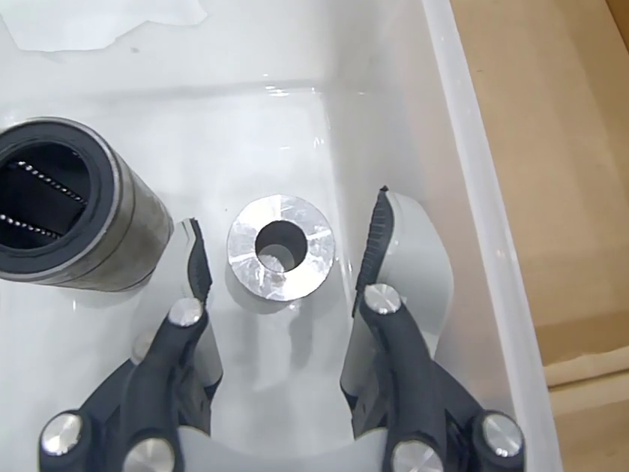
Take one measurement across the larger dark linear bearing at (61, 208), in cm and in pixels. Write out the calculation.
True size ~ 5.1 cm
Endpoints: (53, 284), (71, 121)
Size in pixels = sqrt((71 - 53)**2 + (284 - 121)**2) = 164 px
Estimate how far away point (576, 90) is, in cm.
21.4
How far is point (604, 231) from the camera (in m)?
0.193
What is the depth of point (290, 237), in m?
0.136
